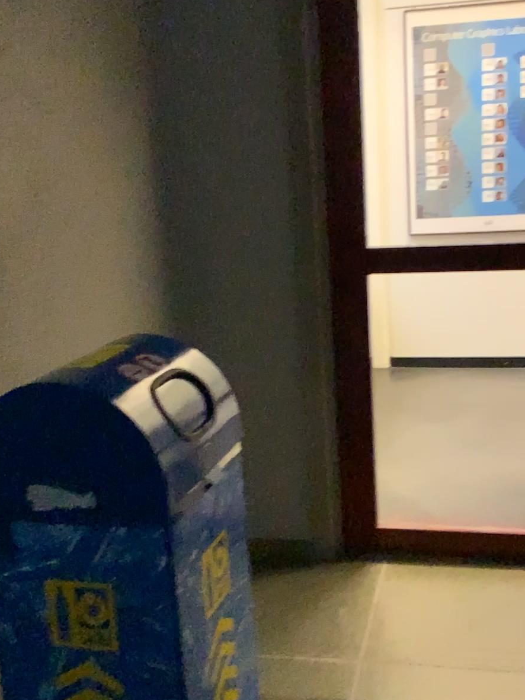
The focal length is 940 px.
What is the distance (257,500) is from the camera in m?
3.33

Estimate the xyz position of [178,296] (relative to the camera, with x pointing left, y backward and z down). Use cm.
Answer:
(29, -325, -18)

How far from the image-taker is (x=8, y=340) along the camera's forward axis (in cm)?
216

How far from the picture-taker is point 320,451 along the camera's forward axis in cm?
321

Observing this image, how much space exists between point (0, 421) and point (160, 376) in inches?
11.3

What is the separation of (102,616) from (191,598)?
16 centimetres

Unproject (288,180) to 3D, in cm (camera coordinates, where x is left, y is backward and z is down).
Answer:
(-9, -305, -55)

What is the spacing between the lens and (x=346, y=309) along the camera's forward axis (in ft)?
10.2

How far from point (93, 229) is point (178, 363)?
991 mm

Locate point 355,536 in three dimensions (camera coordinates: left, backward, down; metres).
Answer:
(-0.33, -3.32, 0.66)

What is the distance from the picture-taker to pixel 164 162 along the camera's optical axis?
3.13 meters

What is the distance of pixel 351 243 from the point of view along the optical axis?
122 inches

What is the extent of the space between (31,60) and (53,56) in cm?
13

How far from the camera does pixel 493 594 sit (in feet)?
9.88

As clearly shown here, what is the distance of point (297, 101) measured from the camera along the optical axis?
9.77 ft

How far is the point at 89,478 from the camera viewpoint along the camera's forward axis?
1556mm
